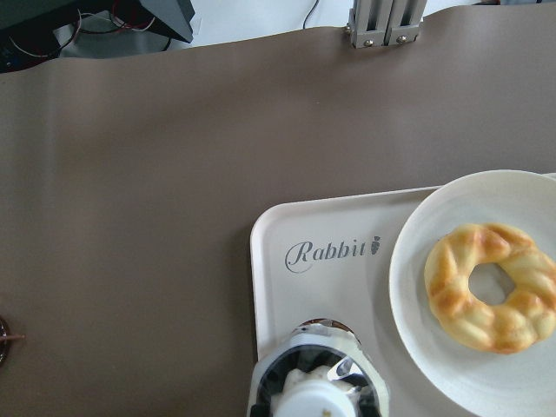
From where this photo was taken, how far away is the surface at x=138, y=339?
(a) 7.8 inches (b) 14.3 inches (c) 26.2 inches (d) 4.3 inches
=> b
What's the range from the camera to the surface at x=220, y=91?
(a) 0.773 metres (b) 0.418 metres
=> b
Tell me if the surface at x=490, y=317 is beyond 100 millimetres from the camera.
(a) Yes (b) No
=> a
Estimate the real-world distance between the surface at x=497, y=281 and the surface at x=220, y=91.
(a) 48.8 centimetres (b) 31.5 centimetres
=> b
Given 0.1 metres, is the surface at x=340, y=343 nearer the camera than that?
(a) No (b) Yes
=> a
